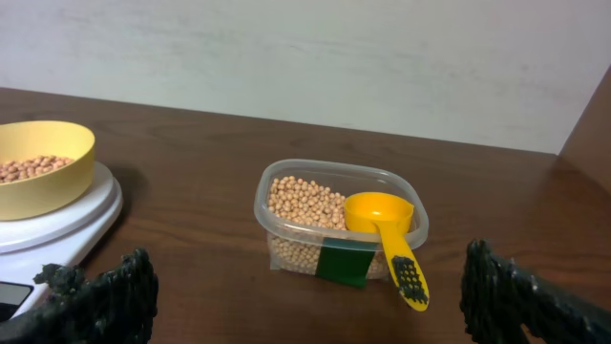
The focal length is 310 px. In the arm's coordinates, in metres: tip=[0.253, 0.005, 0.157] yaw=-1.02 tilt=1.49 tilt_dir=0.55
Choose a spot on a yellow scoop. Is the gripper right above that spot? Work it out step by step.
Yellow scoop: pixel (378, 211)
Where the gripper would land: below the image
Error right in the image: about 0.085 m
Error up in the image: about 0.186 m
Image right, in the arm's axes = (cos(yaw), sin(yaw)) = (cos(-1.02), sin(-1.02)) = (0.523, -0.852)
Image up, in the arm's axes = (-sin(yaw), cos(yaw)) = (0.852, 0.523)
Move = error right * image right + error up * image up = 0.085 * (0.523, -0.852) + 0.186 * (0.852, 0.523) = (0.203, 0.025) m
Goal = tip + move = (0.253, 0.005) + (0.203, 0.025) = (0.456, 0.030) m
Distance to move = sqrt(0.203^2 + 0.025^2) = 0.205 m
Lined up (within 0.02 m)? 0.205 >= 0.02, so no
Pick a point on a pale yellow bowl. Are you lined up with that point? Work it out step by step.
Pale yellow bowl: pixel (32, 196)
Where the gripper would land: below the image
Error right in the image: about -0.214 m
Error up in the image: about 0.140 m
Image right, in the arm's axes = (cos(yaw), sin(yaw)) = (cos(-1.02), sin(-1.02)) = (0.523, -0.852)
Image up, in the arm's axes = (-sin(yaw), cos(yaw)) = (0.852, 0.523)
Move = error right * image right + error up * image up = -0.214 * (0.523, -0.852) + 0.140 * (0.852, 0.523) = (0.007, 0.256) m
Goal = tip + move = (0.253, 0.005) + (0.007, 0.256) = (0.260, 0.261) m
Distance to move = sqrt(0.007^2 + 0.256^2) = 0.256 m
Lined up (within 0.02 m)? 0.256 >= 0.02, so no
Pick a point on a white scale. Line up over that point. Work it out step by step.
White scale: pixel (55, 237)
Where the gripper would land: below the image
Error right in the image: about -0.204 m
Error up in the image: about 0.137 m
Image right, in the arm's axes = (cos(yaw), sin(yaw)) = (cos(-1.02), sin(-1.02)) = (0.523, -0.852)
Image up, in the arm's axes = (-sin(yaw), cos(yaw)) = (0.852, 0.523)
Move = error right * image right + error up * image up = -0.204 * (0.523, -0.852) + 0.137 * (0.852, 0.523) = (0.010, 0.245) m
Goal = tip + move = (0.253, 0.005) + (0.010, 0.245) = (0.263, 0.250) m
Distance to move = sqrt(0.010^2 + 0.245^2) = 0.245 m
Already lined up (within 0.02 m)? 0.245 >= 0.02, so no
